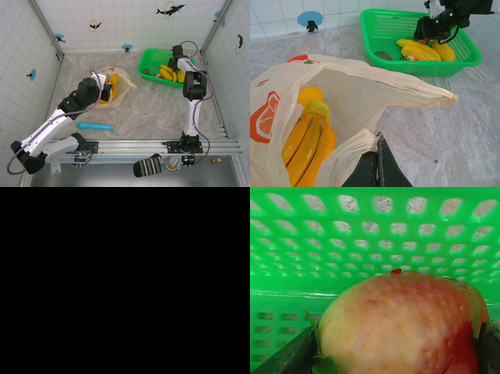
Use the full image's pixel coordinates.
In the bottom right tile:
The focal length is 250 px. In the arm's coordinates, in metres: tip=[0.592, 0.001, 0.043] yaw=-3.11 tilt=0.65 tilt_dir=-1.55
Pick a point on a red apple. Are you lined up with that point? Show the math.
Red apple: at (401, 315)
Spot straight below the gripper: (401, 337)
Gap right in the picture ~ -0.001 m
Gap up in the picture ~ 0.009 m
Picture right, in the arm's axes = (cos(yaw), sin(yaw)) = (cos(-3.11), sin(-3.11)) = (-1.000, -0.032)
Picture up, in the arm's axes = (-sin(yaw), cos(yaw)) = (0.032, -1.000)
Move = gap right * picture right + gap up * picture up = -0.001 * (-1.000, -0.032) + 0.009 * (0.032, -1.000) = (0.001, -0.009) m
New position = tip + move = (0.592, 0.001) + (0.001, -0.009) = (0.593, -0.008) m
Distance to move = sqrt(0.001**2 + (-0.009)**2) = 0.009 m
Lined up (within 0.02 m)? 0.009 < 0.02, so yes
